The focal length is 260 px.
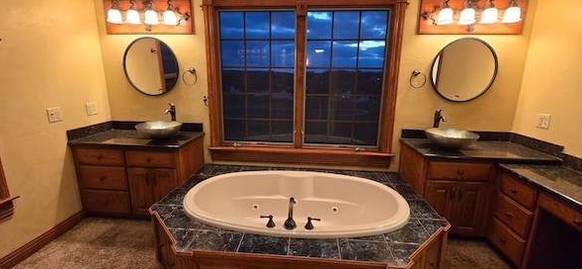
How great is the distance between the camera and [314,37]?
2.63 m

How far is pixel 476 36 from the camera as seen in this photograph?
2440 mm

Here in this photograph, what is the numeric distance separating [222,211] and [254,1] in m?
2.03

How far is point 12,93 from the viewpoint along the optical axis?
192cm

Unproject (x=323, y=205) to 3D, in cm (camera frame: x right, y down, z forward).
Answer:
(31, 68, 252)

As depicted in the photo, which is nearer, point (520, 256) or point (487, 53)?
point (520, 256)

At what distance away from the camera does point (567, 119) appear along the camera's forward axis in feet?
6.83

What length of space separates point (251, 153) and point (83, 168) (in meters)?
1.62

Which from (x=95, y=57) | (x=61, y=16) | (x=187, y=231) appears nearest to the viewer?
(x=187, y=231)

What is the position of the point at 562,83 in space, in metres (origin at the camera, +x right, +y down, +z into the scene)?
(2.18, -0.41, 2.12)

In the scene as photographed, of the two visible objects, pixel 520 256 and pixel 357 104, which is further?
pixel 357 104

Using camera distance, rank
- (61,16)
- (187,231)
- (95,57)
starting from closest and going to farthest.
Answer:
(187,231)
(61,16)
(95,57)

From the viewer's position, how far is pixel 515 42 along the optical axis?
2.43 metres

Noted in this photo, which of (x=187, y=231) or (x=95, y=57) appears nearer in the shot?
(x=187, y=231)

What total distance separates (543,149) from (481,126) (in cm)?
50

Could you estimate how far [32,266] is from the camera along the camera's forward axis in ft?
6.39

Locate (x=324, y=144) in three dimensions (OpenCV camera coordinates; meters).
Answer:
(0.37, 0.11, 2.86)

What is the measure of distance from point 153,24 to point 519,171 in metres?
3.43

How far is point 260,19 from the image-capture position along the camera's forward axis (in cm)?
265

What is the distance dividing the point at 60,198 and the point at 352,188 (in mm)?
2694

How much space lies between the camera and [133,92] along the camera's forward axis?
283cm

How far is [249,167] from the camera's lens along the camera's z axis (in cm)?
280

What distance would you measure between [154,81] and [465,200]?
3226 mm
